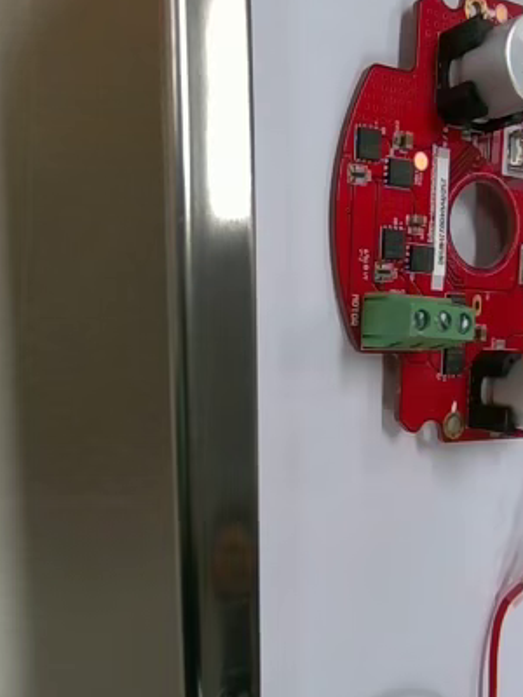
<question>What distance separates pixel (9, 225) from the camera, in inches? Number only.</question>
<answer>4.7</answer>
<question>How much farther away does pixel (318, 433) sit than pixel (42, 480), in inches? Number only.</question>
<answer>1.4</answer>
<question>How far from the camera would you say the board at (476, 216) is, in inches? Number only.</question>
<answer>7.1</answer>
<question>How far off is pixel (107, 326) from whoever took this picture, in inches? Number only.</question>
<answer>5.1</answer>
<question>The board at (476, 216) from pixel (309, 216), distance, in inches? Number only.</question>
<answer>2.0</answer>
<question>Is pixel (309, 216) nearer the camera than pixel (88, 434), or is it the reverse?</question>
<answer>pixel (88, 434)</answer>
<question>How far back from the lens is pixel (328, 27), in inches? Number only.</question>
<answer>6.2</answer>
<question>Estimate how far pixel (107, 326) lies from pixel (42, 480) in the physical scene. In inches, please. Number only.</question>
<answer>1.2</answer>
